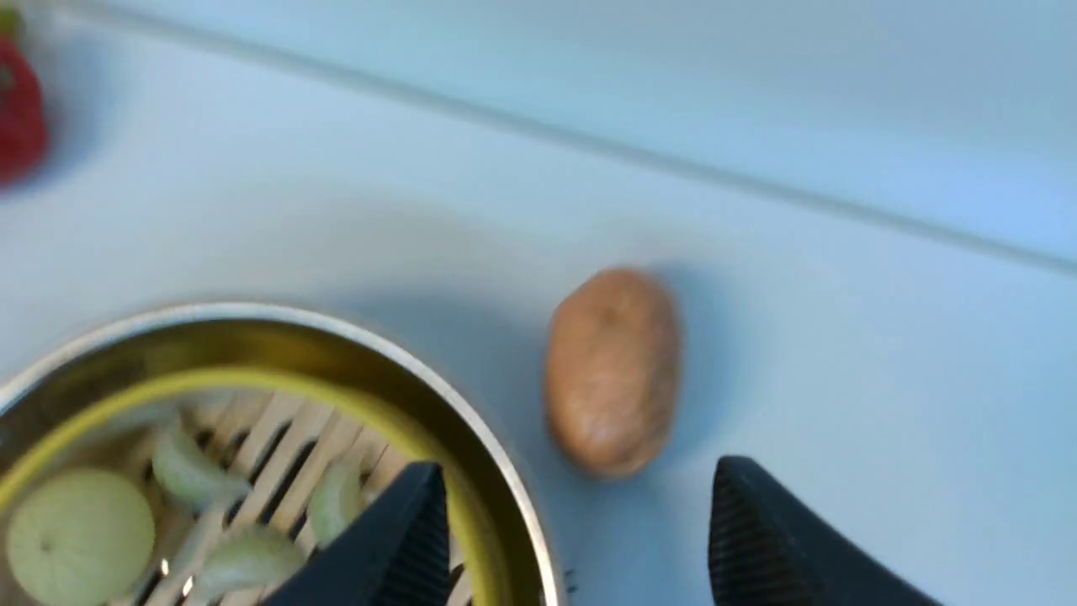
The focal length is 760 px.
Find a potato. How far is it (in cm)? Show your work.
Pixel: (615, 331)
Edge pixels: (602, 477), (623, 267)
Apparent size = √((623 - 602)² + (477 - 267)²) = 211 px
Real size ≈ 10.1 cm
Depth = focal length × real size / apparent size = 760 × 10.1 / 211 = 36.4 cm
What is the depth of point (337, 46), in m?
0.360
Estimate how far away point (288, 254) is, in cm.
41.1
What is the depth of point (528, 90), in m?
0.342
